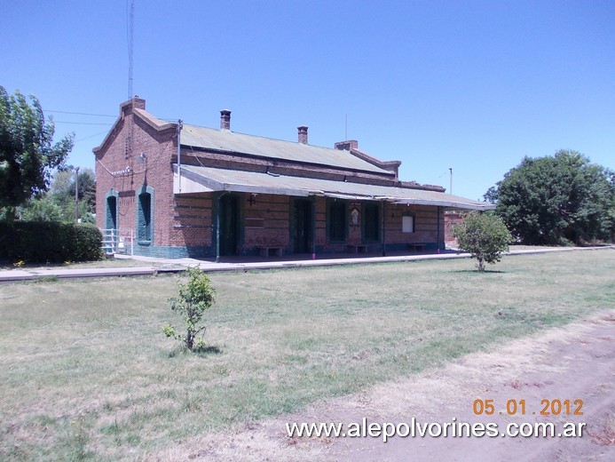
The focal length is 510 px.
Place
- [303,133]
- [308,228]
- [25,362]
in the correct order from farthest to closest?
1. [303,133]
2. [308,228]
3. [25,362]

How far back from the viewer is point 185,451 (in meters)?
3.60

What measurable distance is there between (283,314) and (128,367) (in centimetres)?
373

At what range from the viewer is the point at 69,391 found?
467 cm

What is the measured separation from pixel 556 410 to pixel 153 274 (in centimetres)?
1205

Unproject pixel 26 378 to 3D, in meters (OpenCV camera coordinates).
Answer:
(-2.75, 1.44, 5.02)

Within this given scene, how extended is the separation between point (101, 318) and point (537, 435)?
6.54 metres

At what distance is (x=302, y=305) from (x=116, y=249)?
1602 cm

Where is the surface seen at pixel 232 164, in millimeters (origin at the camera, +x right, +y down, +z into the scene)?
(-3282, -2877, 22344)

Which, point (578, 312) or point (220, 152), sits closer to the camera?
point (578, 312)

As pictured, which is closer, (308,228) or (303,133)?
(308,228)

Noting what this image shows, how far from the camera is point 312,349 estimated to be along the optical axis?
6375mm

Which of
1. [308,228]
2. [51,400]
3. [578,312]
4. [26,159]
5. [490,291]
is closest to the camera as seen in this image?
[51,400]

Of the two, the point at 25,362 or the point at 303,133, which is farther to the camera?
the point at 303,133

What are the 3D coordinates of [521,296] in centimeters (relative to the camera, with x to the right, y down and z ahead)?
(472, 144, 1134)

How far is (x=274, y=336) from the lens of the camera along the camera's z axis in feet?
23.2

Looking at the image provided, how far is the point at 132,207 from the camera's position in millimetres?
22938

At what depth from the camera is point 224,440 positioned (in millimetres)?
3797

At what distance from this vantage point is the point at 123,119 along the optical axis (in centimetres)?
2389

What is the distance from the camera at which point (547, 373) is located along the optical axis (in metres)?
5.72

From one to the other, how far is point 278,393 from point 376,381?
107 centimetres

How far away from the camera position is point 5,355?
19.3ft

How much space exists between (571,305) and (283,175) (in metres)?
16.2
